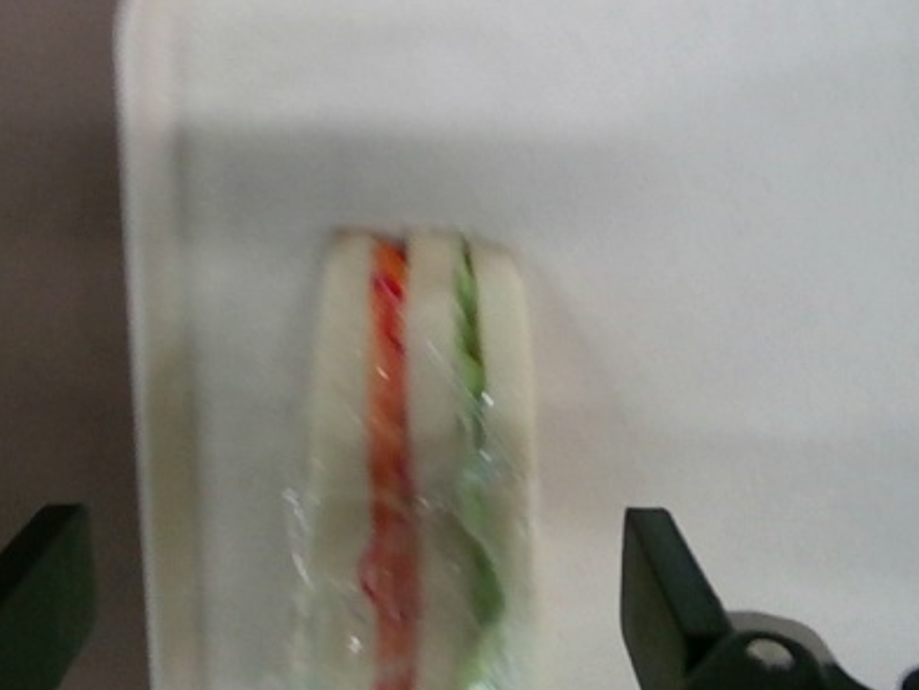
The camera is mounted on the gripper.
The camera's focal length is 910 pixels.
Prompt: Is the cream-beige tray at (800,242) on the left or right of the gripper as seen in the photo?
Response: Confirmed: right.

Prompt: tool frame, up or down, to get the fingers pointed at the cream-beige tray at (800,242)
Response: The gripper should go up.

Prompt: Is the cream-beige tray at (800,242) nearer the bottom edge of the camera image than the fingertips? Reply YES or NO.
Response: NO.

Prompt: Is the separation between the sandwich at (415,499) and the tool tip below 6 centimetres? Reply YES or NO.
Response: YES

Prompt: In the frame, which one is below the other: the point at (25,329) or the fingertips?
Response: In the frame, the fingertips are below the point at (25,329).

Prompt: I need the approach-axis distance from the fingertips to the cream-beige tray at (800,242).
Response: 6.5 centimetres from the fingertips.

